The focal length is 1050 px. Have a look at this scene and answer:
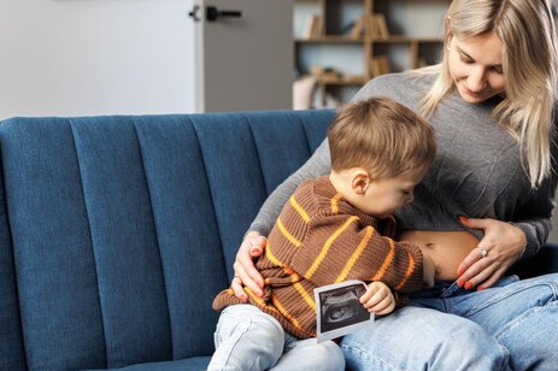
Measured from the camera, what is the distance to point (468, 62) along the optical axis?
207cm

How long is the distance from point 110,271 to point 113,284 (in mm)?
28

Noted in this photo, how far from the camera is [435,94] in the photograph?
2206 millimetres

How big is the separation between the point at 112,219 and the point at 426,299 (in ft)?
2.18

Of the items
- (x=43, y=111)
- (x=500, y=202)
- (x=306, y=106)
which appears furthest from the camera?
(x=306, y=106)

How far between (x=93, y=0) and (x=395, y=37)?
3900mm

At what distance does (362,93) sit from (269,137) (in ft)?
0.92

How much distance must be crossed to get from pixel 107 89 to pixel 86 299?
2961 millimetres

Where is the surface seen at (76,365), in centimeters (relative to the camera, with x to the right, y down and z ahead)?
(-40, 36, 208)

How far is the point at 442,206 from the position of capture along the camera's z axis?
2.18 m

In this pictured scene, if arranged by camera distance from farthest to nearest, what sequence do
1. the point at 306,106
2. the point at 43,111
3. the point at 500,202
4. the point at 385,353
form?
the point at 306,106
the point at 43,111
the point at 500,202
the point at 385,353

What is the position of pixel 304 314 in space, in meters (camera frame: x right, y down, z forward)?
(0.05, 0.23, 1.88)

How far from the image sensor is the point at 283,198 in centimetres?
219

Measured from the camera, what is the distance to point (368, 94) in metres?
2.29

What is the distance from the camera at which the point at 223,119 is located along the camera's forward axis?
2.45 m

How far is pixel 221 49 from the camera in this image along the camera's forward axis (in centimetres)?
440

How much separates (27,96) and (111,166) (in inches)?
110

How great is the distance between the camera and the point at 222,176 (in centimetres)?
236

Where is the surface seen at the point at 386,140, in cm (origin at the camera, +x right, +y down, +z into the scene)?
(19, -8, 188)

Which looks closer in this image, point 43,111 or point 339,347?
point 339,347

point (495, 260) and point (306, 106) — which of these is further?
point (306, 106)

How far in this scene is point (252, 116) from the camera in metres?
2.52

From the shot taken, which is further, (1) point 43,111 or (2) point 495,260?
(1) point 43,111
